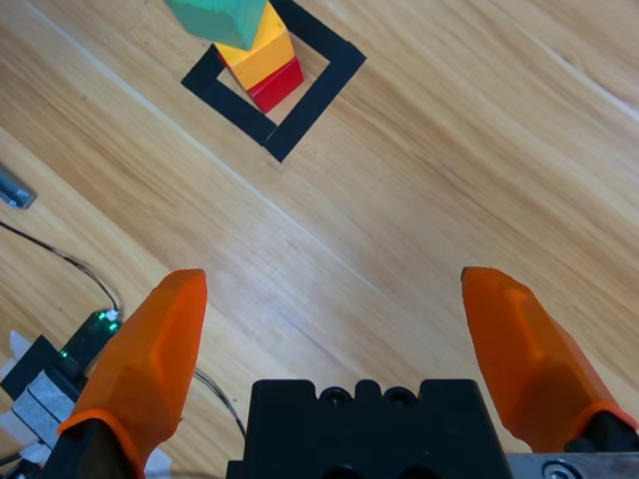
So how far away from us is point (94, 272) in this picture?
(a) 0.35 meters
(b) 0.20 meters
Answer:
a
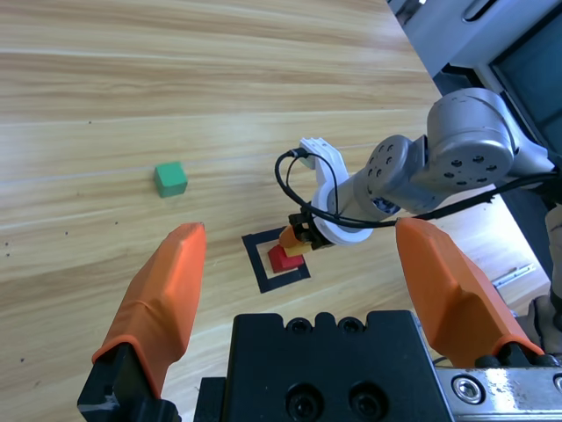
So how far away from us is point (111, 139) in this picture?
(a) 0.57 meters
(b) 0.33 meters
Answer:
a
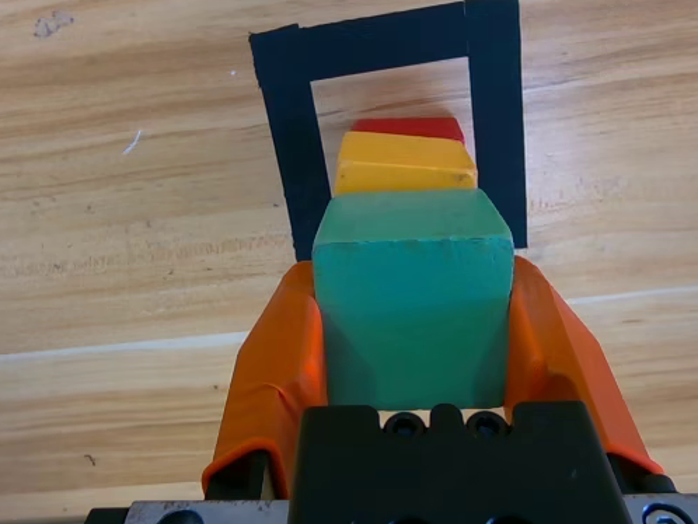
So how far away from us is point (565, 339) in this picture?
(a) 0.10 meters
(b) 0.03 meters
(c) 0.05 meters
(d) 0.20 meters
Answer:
a
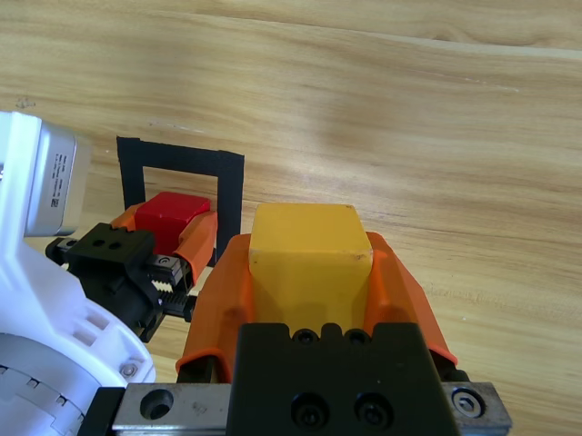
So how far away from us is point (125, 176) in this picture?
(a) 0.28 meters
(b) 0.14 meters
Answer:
a
